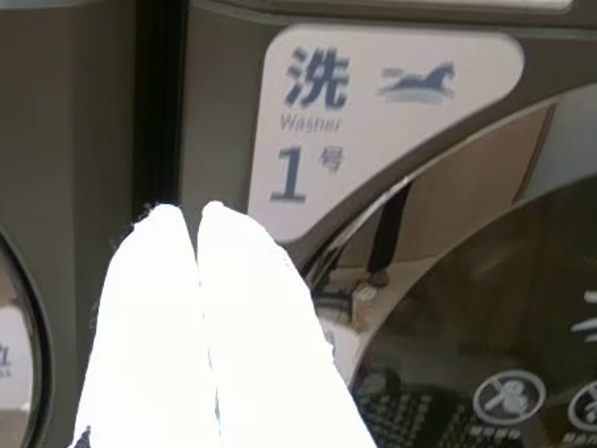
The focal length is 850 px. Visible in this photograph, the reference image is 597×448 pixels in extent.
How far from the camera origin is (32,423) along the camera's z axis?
68.4 cm

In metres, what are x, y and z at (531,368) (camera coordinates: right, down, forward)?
(0.174, 0.111, 0.709)

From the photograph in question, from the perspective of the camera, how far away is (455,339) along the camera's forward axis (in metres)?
0.677

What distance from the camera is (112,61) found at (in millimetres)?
549

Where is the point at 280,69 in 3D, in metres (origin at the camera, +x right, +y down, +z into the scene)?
(-0.014, -0.092, 0.529)

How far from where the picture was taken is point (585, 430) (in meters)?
0.756

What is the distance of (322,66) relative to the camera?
0.531 metres

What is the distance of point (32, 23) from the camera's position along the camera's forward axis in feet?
1.661

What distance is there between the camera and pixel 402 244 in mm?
613

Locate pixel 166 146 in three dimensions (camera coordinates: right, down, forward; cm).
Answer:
(-9.4, -5.5, 60.6)

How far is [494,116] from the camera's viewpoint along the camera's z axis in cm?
56.2

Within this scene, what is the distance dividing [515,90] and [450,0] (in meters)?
0.073

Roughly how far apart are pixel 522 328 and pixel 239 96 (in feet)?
0.953

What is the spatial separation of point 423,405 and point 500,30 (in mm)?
313

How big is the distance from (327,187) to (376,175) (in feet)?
0.102

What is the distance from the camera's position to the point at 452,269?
0.636 meters
